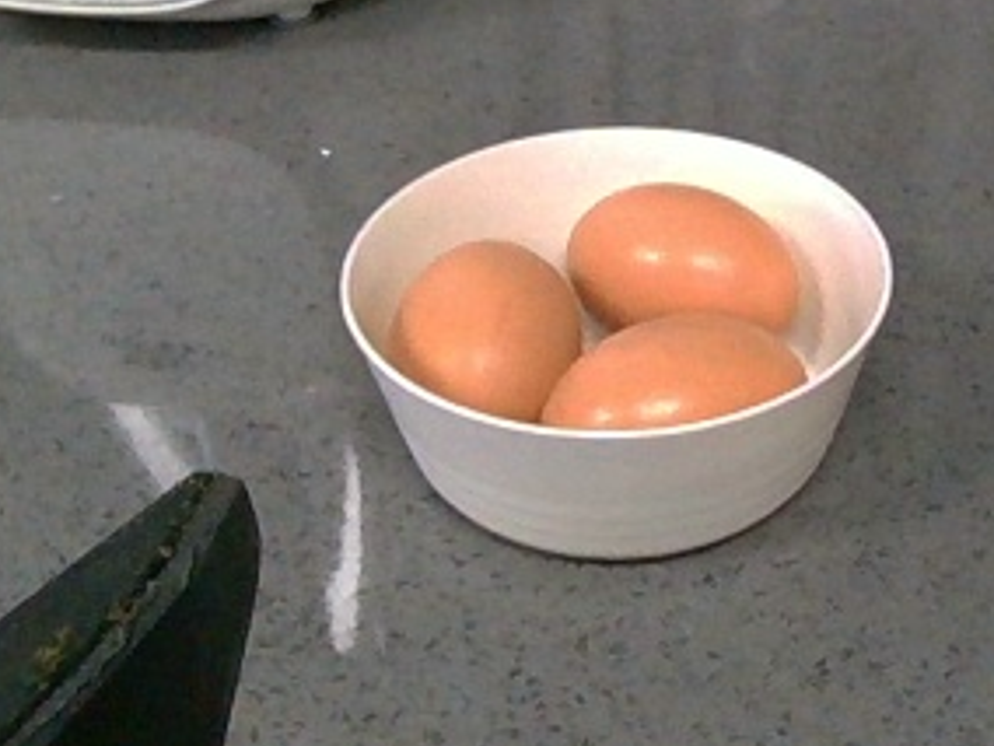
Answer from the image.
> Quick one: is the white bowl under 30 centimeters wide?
yes
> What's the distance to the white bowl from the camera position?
27.2 centimeters
